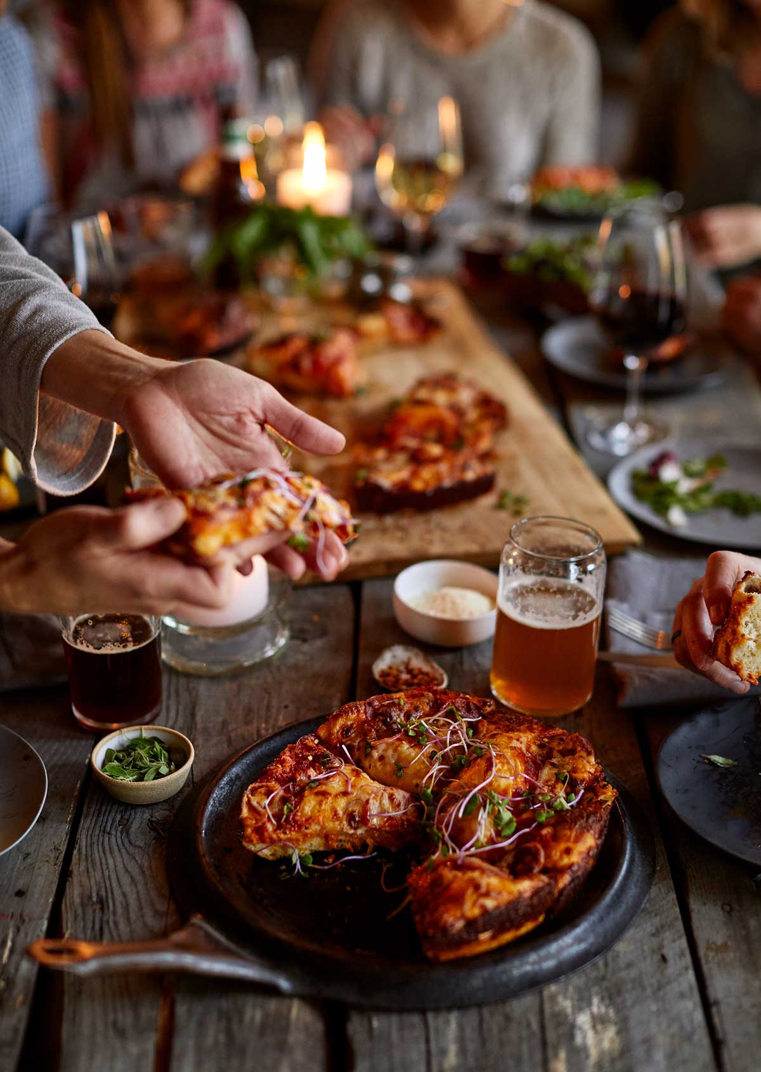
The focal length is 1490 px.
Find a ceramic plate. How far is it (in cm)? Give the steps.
Location: (599, 370)
Opposite edges: (541, 346), (723, 377)
Apparent size = √((723 - 541)² + (377 - 346)²) = 185 px
Actual size ≈ 19.8 cm
Depth = focal length · actual size / apparent size = 1490 · 19.8 / 185 = 159.5 cm
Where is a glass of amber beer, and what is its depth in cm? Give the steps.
Location: (549, 615)
Opposite edges: (538, 716), (557, 519)
Apparent size = √((557 - 538)² + (716 - 519)²) = 198 px
Actual size ≈ 13.4 cm
Depth = focal length · actual size / apparent size = 1490 · 13.4 / 198 = 100.8 cm
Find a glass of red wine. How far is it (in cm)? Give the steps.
Location: (637, 309)
Opposite edges: (624, 455), (645, 202)
Apparent size = √((645 - 624)² + (455 - 202)²) = 254 px
Actual size ≈ 23.3 cm
Depth = focal length · actual size / apparent size = 1490 · 23.3 / 254 = 136.7 cm
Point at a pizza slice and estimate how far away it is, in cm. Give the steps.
Location: (253, 512)
Opposite edges: (129, 500), (347, 506)
Apparent size = √((347 - 129)² + (506 - 500)²) = 218 px
Actual size ≈ 13.0 cm
Depth = focal length · actual size / apparent size = 1490 · 13.0 / 218 = 88.9 cm
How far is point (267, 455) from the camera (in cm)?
101.7
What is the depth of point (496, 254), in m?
1.776
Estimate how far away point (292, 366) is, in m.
1.511
